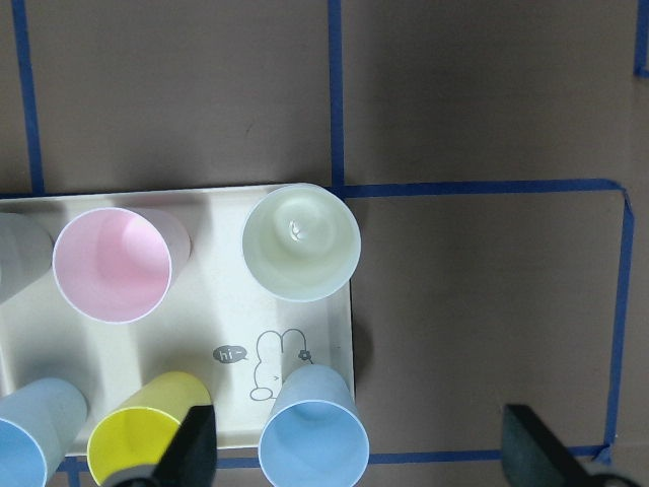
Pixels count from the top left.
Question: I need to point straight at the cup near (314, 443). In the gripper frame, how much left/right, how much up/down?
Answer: 0.9 inches left, 4.9 inches down

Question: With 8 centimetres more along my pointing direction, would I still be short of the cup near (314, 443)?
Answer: yes

